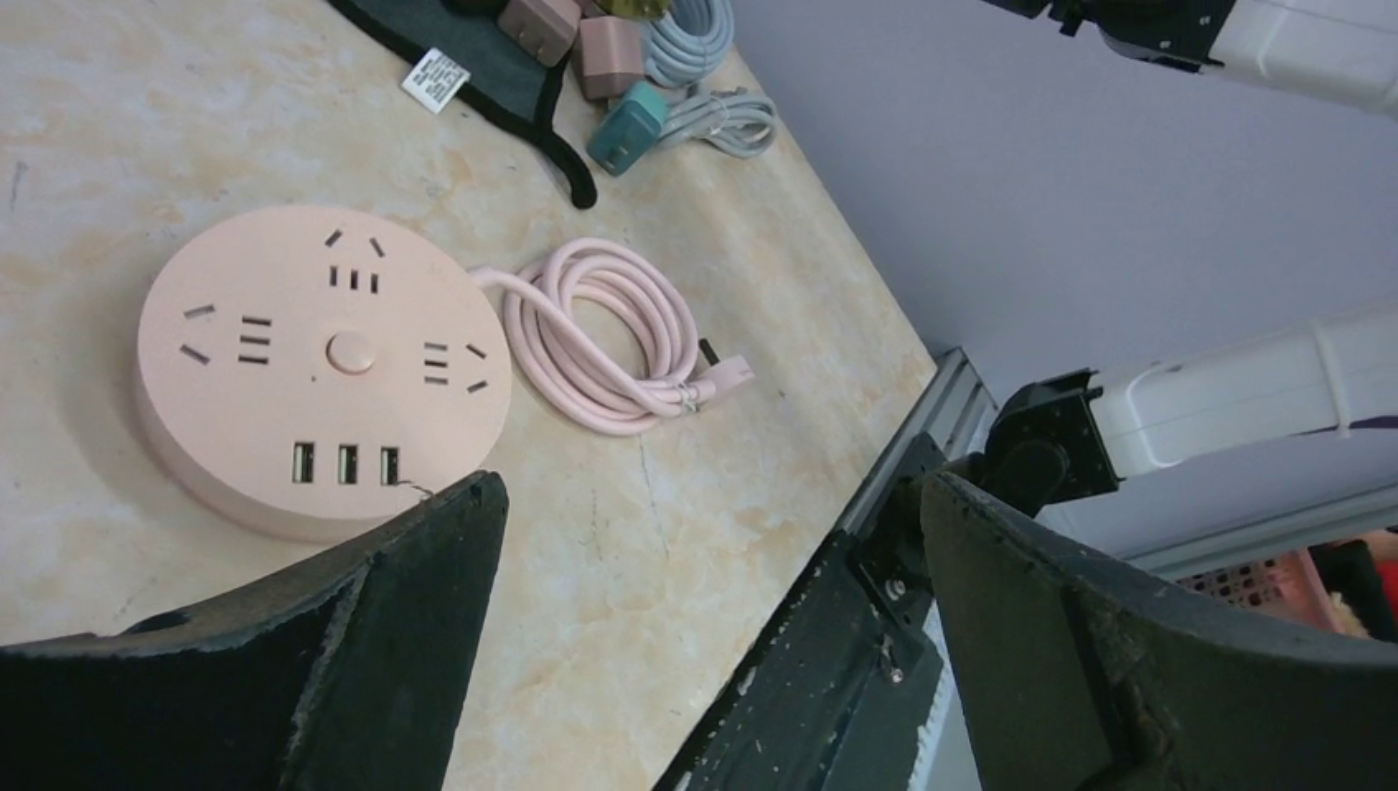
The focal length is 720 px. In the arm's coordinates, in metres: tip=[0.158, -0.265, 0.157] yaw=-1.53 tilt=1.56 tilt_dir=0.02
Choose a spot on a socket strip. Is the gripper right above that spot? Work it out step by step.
Socket strip: at (322, 353)
Going straight down, the gripper lands at: (404, 658)
Gap right in the image ≈ -0.064 m
Gap up in the image ≈ 0.069 m
Image right, in the arm's axes = (cos(yaw), sin(yaw)) = (cos(-1.53), sin(-1.53)) = (0.041, -0.999)
Image up, in the arm's axes = (-sin(yaw), cos(yaw)) = (0.999, 0.041)
Move = gap right * image right + gap up * image up = -0.064 * (0.041, -0.999) + 0.069 * (0.999, 0.041) = (0.066, 0.067) m
Target = tip + move = (0.158, -0.265) + (0.066, 0.067) = (0.224, -0.198) m
Length of the move = sqrt(0.066^2 + 0.067^2) = 0.094 m
Lined up (within 0.02 m)? 0.094 >= 0.02, so no
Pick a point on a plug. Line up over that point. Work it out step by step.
Plug: at (628, 132)
Going straight down, the gripper lands at: (404, 658)
Gap right in the image ≈ 0.032 m
Gap up in the image ≈ 0.303 m
Image right, in the arm's axes = (cos(yaw), sin(yaw)) = (cos(-1.53), sin(-1.53)) = (0.041, -0.999)
Image up, in the arm's axes = (-sin(yaw), cos(yaw)) = (0.999, 0.041)
Move = gap right * image right + gap up * image up = 0.032 * (0.041, -0.999) + 0.303 * (0.999, 0.041) = (0.304, -0.020) m
Target = tip + move = (0.158, -0.265) + (0.304, -0.020) = (0.462, -0.285) m
Length of the move = sqrt(0.304^2 + (-0.020)^2) = 0.305 m
Lined up before moving (within 0.02 m)? 0.305 >= 0.02, so no
